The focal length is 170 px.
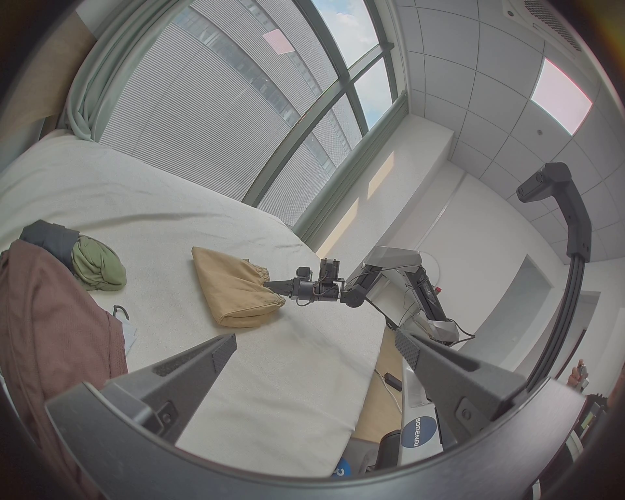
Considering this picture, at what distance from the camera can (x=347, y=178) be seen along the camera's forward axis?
2.132m

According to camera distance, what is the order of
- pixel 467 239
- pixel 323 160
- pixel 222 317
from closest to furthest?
1. pixel 222 317
2. pixel 323 160
3. pixel 467 239

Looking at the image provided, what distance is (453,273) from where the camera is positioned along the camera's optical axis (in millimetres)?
2186

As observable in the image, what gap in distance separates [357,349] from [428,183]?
273.3 centimetres

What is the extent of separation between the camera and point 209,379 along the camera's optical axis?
5.9 cm

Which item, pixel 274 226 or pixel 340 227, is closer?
pixel 274 226

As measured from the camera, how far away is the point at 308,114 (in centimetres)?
132.3

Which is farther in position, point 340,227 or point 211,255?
point 340,227

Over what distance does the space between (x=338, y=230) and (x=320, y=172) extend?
82.2cm

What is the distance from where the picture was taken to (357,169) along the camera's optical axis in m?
2.120

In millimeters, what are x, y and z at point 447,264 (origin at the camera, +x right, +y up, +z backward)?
(2154, -227, -2248)

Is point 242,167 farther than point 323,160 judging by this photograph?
No

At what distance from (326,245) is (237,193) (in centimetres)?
136.6

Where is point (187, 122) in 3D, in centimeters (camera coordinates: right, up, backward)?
(-80.1, 82.4, -76.3)

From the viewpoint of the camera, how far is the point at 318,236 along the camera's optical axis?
2.400 metres

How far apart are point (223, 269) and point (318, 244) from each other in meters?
1.994

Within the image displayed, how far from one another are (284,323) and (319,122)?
1766 millimetres

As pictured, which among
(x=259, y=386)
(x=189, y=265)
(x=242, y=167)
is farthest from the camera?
(x=242, y=167)

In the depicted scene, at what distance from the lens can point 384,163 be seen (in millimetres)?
2136

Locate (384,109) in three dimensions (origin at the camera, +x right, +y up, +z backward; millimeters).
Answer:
(1052, 2049, -1889)

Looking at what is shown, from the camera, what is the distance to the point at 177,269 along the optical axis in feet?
1.163

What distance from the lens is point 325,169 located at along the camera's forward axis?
1.934 metres

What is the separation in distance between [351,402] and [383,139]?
282.9 cm
